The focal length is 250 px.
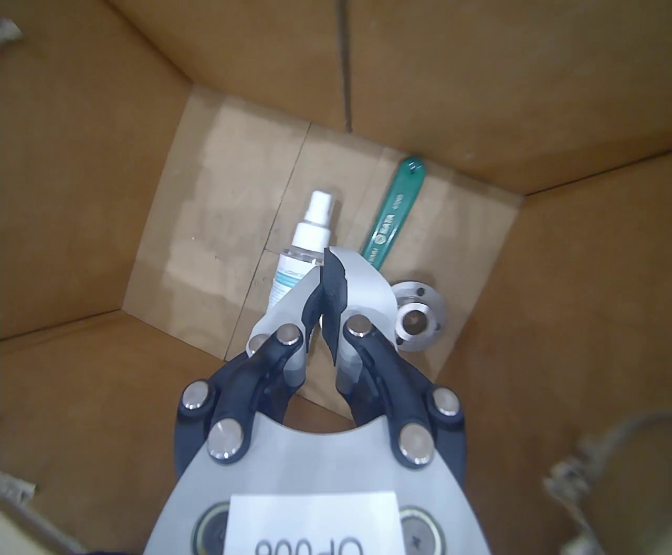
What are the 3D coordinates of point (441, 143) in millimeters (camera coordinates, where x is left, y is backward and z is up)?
(-77, -159, 84)

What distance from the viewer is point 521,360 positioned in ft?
0.409

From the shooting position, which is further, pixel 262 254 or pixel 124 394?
pixel 262 254

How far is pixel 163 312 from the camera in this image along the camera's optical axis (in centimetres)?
23.5

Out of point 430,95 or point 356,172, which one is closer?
point 430,95

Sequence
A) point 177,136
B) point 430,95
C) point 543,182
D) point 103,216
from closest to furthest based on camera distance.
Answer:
1. point 430,95
2. point 543,182
3. point 103,216
4. point 177,136

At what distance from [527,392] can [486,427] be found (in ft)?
0.105

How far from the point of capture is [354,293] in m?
0.098

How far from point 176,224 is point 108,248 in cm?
5.5

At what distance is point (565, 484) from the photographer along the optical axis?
7.7 centimetres

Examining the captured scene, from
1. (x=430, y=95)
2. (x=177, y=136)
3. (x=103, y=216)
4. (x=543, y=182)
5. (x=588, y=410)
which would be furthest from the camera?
(x=177, y=136)

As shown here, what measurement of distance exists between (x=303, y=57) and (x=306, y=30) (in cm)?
2.0

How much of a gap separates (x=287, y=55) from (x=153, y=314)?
0.774ft

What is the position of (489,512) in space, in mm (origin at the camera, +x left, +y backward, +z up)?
(-74, -101, -106)

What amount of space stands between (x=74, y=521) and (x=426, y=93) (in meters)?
0.243

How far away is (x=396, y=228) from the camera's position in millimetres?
191

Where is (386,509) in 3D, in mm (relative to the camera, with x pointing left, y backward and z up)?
(-13, -47, -47)

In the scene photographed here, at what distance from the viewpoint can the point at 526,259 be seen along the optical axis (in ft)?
0.499

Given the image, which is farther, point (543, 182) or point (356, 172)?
point (356, 172)

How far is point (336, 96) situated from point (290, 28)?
0.049 m

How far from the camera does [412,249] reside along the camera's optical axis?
0.649 feet

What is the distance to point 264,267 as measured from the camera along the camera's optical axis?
0.720ft

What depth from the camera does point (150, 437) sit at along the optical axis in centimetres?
13.6
